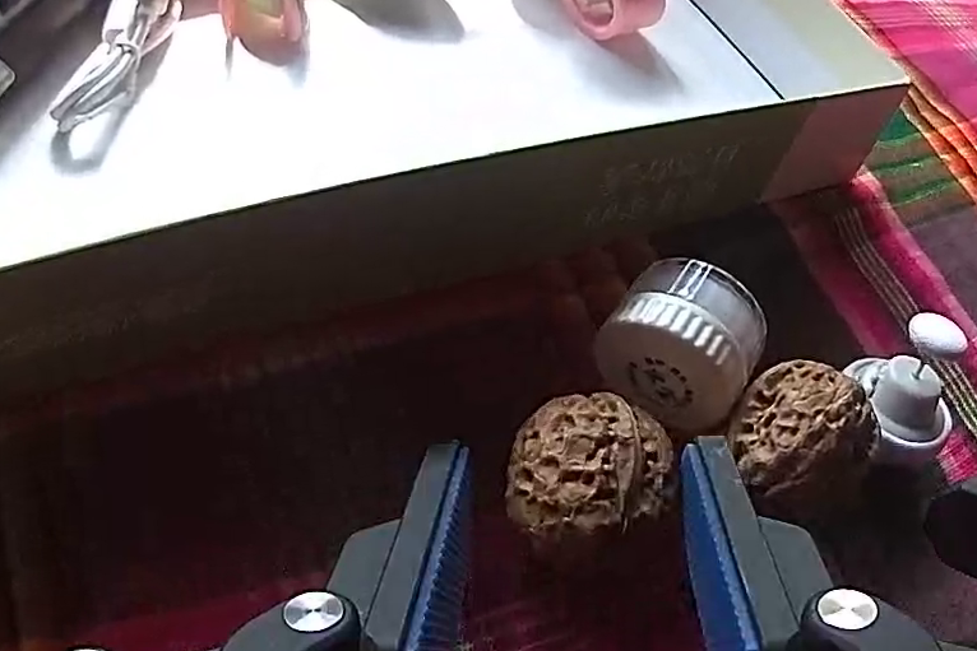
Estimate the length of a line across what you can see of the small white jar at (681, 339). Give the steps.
Actual span ≈ 2.6 cm
Edges: (623, 299), (746, 384)
Apparent span = sqrt((746 - 623)^2 + (384 - 299)^2) = 150 px
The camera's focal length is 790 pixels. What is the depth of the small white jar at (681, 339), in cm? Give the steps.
Distance from the camera = focal length * actual span / apparent span = 790 * 2.6 / 150 = 13.7 cm
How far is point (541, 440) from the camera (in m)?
0.119
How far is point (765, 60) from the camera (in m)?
0.221
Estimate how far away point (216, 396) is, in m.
0.128
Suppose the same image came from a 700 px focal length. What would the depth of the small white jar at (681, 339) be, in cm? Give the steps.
Distance from the camera = focal length * actual span / apparent span = 700 * 2.6 / 150 = 12.1 cm
